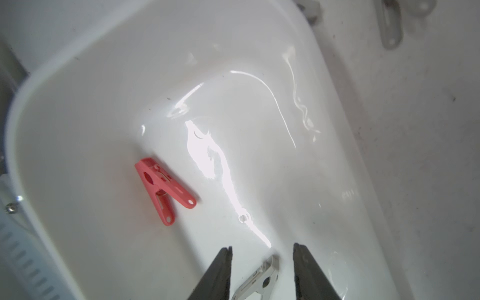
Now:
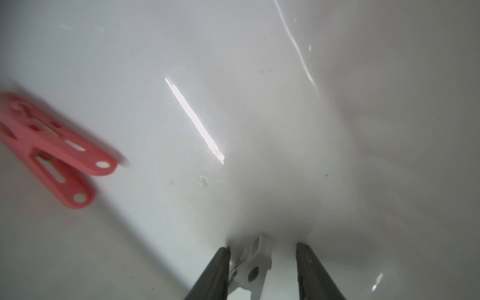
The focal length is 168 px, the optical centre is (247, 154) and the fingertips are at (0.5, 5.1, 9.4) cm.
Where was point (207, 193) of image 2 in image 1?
[244, 226]
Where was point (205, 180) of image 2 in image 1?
[245, 217]
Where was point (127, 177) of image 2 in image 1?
[200, 210]
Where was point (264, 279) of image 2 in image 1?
[273, 287]
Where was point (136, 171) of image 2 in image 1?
[206, 207]
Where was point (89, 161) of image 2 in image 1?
[185, 199]
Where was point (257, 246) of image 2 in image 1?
[270, 264]
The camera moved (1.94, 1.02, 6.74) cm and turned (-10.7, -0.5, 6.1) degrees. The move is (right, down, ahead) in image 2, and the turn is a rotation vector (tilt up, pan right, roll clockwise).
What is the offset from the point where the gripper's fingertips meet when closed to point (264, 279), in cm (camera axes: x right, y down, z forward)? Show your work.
Same point in image 1: (273, 287)
Lens distortion: small, but non-square pixels can throw off triangulation
Depth by eye ≈ 9.2 cm
Right of the camera ≈ 0.9 cm
Down from the camera ≈ 6.4 cm
From the fingertips = (right, down, depth) - fingertips = (0.9, 6.4, 9.2) - (0.5, 5.1, 9.4) = (0.4, 1.3, -0.2) cm
Would closing now pinch that exact spot? maybe
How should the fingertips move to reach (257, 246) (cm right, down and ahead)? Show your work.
Same point in image 1: (270, 264)
Lens distortion: small, but non-square pixels can throw off triangulation
Depth by eye ≈ 9.5 cm
Right of the camera ≈ 0.5 cm
Down from the camera ≈ 4.9 cm
From the fingertips = (right, down, depth) - fingertips = (0.5, 4.9, 9.5) - (0.5, 5.1, 9.4) = (0.0, -0.2, 0.1) cm
Would closing now pinch that exact spot? yes
